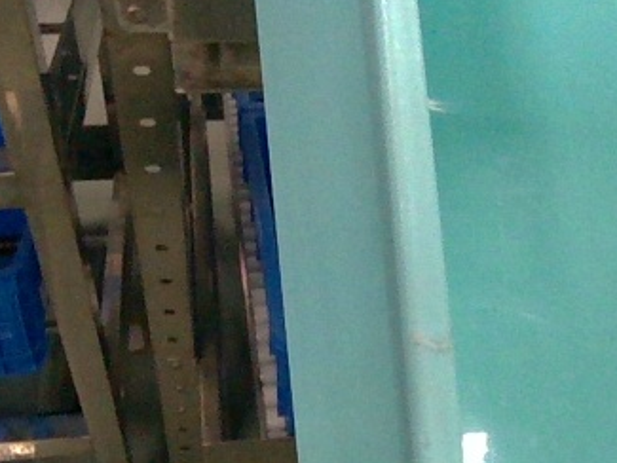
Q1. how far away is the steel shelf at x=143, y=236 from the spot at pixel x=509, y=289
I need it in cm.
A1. 66.2

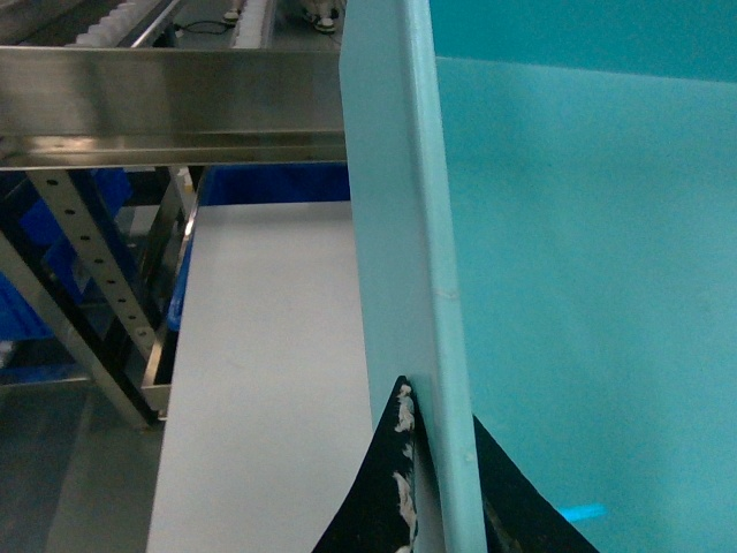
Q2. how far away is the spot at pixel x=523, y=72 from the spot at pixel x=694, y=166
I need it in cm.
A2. 9.7

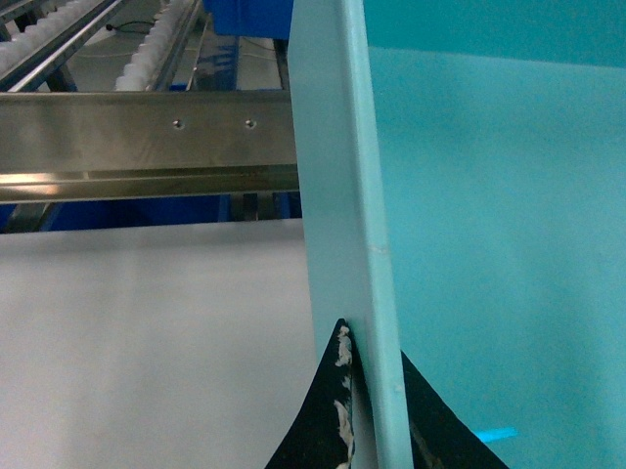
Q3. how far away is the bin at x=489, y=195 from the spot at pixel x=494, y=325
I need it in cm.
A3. 6.3

